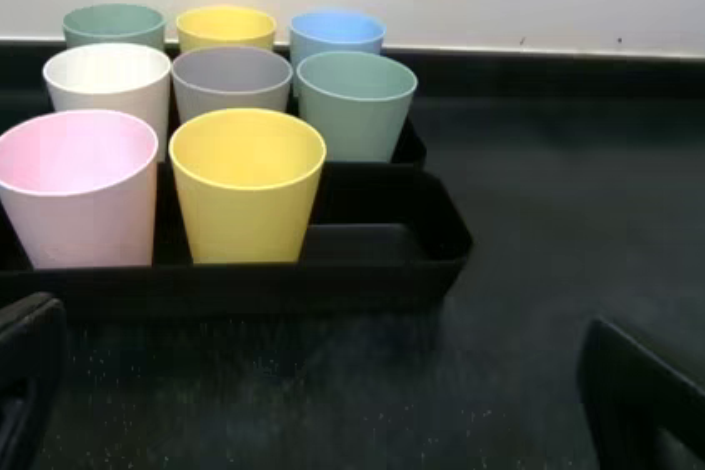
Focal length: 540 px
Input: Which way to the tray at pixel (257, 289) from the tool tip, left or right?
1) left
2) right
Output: 1) left
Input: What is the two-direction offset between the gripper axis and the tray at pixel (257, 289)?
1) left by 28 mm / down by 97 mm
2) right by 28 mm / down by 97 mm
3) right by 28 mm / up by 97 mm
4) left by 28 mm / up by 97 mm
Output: 1) left by 28 mm / down by 97 mm
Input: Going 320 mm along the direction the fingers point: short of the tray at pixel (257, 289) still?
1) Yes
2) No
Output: 2) No
